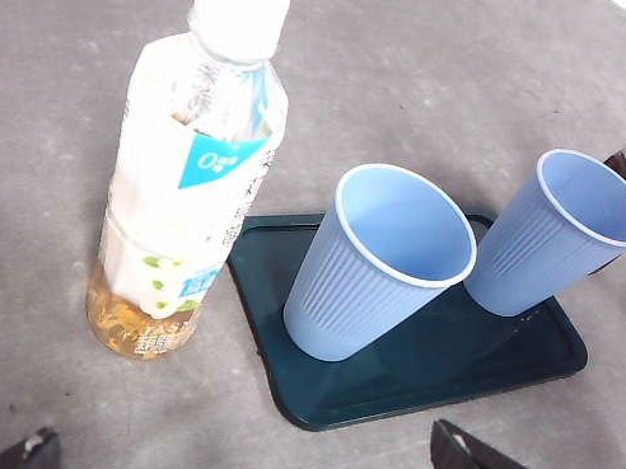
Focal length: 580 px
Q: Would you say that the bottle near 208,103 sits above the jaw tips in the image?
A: yes
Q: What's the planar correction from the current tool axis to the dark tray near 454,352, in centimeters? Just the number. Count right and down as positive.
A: 14.5, 10.6
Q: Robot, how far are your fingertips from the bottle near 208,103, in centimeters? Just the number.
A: 12.7
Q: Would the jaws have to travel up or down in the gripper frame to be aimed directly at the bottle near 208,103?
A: up
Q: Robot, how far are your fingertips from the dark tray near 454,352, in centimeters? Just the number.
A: 32.1
